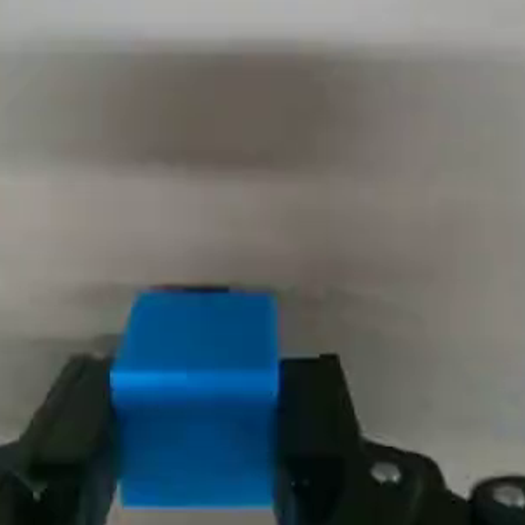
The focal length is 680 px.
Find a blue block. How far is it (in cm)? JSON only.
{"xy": [194, 372], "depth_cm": 12.5}
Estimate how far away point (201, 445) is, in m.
0.13
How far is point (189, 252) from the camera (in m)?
0.17
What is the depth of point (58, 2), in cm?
15.7
